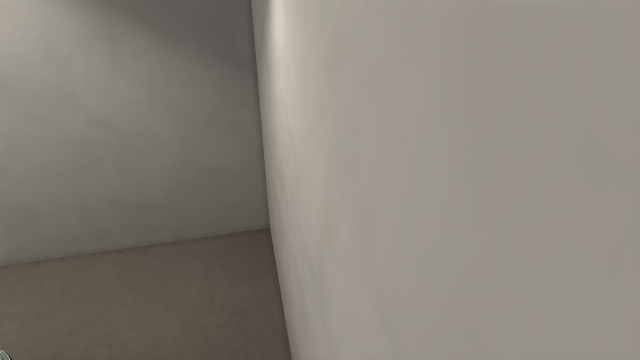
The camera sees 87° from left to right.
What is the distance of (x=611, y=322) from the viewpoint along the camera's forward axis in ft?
0.41

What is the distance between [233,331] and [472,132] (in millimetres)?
2371

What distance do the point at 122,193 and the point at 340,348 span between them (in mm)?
2368

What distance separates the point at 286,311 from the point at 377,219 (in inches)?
74.64

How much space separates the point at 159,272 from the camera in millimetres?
2584

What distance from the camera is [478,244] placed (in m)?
0.19

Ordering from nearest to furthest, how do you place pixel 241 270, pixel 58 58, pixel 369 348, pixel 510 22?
1. pixel 510 22
2. pixel 369 348
3. pixel 58 58
4. pixel 241 270

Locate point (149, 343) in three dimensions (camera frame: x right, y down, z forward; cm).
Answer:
(-107.7, 103.3, 215.0)

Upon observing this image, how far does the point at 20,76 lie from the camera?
74.10 inches

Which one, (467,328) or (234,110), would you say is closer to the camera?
(467,328)

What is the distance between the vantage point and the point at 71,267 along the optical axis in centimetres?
259.7

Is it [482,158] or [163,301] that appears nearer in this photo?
[482,158]

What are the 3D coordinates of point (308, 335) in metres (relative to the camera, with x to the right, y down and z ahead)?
(-0.036, 0.491, 1.075)

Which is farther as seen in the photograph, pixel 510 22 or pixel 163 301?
pixel 163 301

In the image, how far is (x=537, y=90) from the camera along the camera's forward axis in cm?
14.4

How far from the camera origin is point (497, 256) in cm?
18.0

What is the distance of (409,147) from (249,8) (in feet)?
6.52

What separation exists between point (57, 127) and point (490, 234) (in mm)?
2576

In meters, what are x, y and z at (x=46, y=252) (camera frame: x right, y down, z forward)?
(-2.098, 0.556, 2.611)

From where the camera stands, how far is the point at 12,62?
1.83 m

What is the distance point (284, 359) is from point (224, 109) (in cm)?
163.6

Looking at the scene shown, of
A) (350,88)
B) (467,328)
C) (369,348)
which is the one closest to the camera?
(467,328)

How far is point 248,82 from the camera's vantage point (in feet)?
7.19
